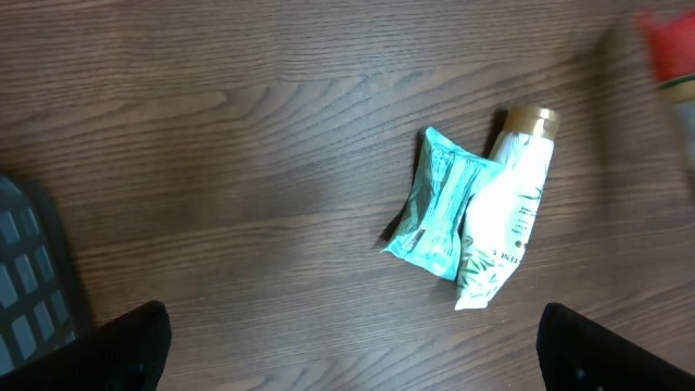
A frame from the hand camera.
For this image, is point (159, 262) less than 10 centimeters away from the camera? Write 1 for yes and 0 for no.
0
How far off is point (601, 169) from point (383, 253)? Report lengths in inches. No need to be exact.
10 inches
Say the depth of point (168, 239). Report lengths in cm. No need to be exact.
33 centimeters
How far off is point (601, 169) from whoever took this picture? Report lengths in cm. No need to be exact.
39 centimeters
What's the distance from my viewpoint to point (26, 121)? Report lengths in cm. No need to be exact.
30 centimeters
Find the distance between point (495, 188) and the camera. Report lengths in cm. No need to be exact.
34 centimeters
